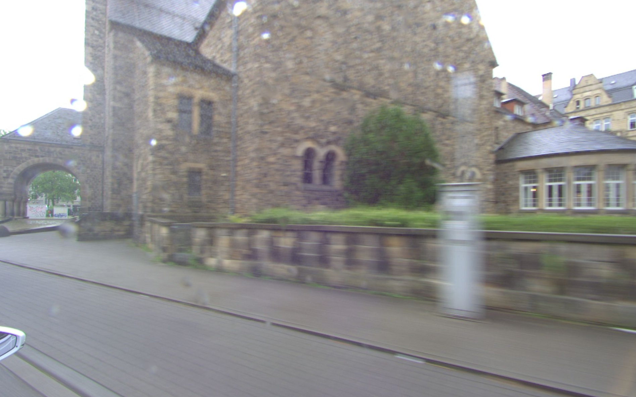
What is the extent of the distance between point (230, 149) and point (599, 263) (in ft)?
40.7

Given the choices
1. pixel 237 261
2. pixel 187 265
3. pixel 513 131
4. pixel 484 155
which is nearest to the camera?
pixel 237 261

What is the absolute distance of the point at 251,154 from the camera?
12.3 meters

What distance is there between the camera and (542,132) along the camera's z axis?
2521 centimetres

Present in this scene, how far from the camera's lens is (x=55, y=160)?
2846 centimetres

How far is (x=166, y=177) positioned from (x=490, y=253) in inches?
445

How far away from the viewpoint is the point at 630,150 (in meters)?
18.9

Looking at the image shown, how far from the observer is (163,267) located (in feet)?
25.8

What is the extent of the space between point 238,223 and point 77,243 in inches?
375

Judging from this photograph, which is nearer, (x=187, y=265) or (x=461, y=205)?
(x=461, y=205)

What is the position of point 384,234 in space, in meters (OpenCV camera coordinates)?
(1.17, 0.61, 5.81)

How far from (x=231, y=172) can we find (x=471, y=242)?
11137 millimetres

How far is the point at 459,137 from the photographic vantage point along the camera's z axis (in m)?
18.9

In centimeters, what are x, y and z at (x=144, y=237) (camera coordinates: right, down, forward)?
(-648, 139, 1227)

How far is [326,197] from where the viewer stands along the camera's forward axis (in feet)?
44.6

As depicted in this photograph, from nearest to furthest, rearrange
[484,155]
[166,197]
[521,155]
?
[166,197], [484,155], [521,155]

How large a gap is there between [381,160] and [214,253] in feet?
22.7

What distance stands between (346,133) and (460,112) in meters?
10.3

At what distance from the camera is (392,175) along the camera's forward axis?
14043 mm

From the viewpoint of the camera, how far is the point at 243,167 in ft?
42.7

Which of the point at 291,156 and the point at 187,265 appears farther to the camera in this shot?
the point at 291,156

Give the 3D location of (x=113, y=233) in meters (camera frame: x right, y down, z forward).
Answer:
(-9.38, 1.57, 15.09)
